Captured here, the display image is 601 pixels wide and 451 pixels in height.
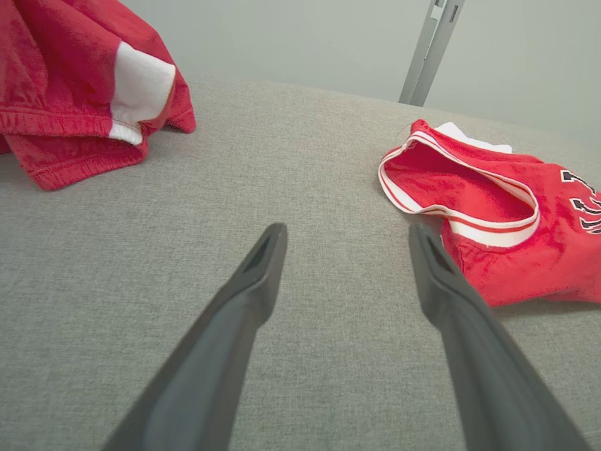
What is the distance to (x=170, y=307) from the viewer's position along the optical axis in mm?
193

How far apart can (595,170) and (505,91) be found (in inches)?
18.38

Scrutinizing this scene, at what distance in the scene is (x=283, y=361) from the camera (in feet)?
0.598

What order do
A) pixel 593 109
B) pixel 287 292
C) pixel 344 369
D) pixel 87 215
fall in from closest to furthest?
pixel 344 369 → pixel 287 292 → pixel 87 215 → pixel 593 109

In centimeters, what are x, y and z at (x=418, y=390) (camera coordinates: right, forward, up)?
(7.2, 18.1, -10.1)

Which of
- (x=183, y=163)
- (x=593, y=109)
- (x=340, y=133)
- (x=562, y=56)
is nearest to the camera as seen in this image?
(x=183, y=163)

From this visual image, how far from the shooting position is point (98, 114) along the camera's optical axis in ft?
0.786

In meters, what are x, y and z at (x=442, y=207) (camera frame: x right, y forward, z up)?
(0.105, 0.216, 0.013)

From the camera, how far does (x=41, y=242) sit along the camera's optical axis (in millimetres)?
211

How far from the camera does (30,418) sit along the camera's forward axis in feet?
0.512

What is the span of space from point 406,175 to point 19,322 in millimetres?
295

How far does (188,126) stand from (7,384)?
23.0 centimetres

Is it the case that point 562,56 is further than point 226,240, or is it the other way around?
point 562,56

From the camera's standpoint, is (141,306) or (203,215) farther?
(203,215)

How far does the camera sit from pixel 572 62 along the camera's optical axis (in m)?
0.689

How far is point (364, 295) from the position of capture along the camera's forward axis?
8.27 inches

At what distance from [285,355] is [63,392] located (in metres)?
0.112

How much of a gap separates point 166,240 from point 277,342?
10.4cm

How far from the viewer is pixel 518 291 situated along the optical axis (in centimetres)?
18.6

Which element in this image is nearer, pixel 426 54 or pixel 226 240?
pixel 226 240

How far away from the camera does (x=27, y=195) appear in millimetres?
236

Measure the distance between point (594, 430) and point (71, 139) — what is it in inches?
16.61

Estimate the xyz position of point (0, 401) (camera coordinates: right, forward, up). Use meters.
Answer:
(-0.146, 0.158, -0.086)
